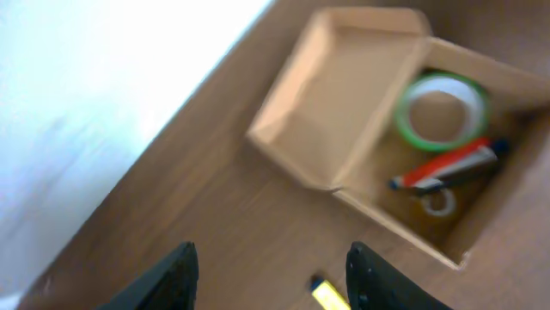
How much distance separates the camera from the point at <281, 59>?
roughly 46.7 cm
Work out how much farther the point at <58, 173> lies from the camera than the yellow marker at <330, 295> does.
roughly 8.0 cm
depth from camera for the container at <345, 95>
roughly 33.9 cm
